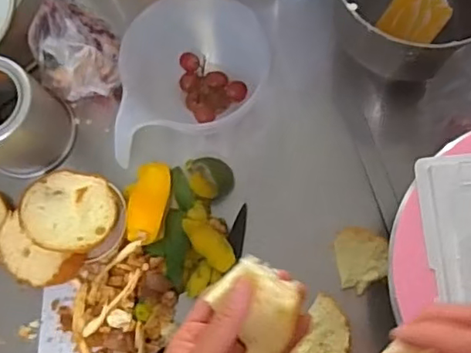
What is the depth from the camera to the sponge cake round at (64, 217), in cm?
61.1
